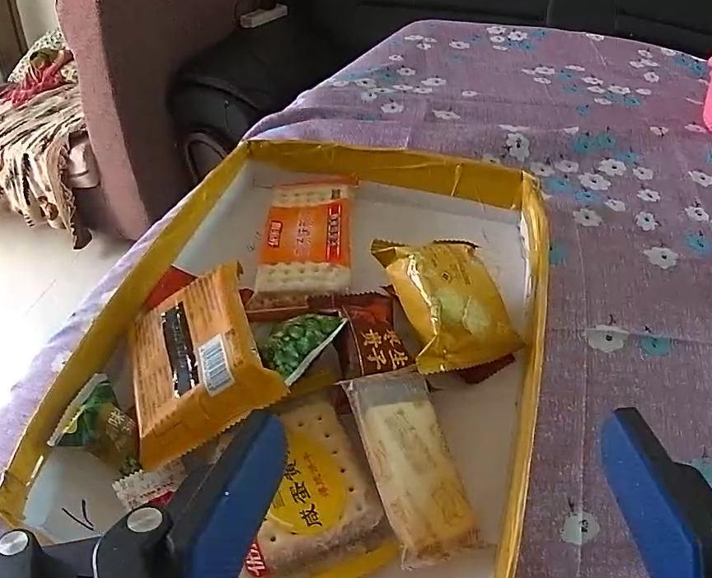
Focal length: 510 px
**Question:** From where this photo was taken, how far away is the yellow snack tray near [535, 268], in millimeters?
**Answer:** about 281 mm

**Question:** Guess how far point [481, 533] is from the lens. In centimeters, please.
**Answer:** about 20.2 cm

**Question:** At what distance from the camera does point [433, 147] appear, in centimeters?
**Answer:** about 40.2 cm

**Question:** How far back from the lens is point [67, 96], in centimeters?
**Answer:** about 174.1 cm

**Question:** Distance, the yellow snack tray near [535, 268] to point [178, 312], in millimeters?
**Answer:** about 200 mm

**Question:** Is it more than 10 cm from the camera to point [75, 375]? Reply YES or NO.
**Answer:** YES

